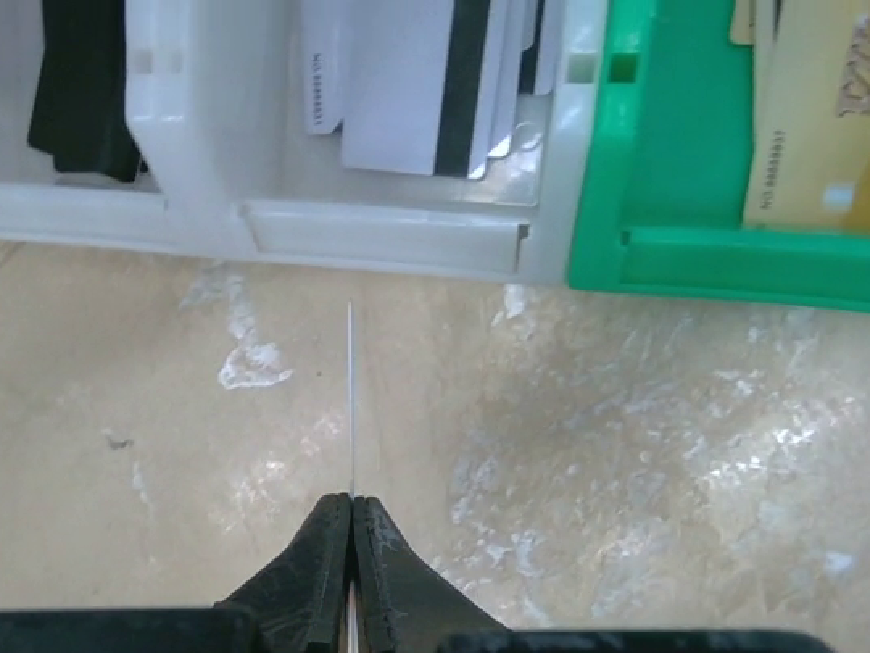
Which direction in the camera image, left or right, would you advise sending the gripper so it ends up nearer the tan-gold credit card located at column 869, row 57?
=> right
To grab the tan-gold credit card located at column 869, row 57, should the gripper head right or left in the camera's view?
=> right
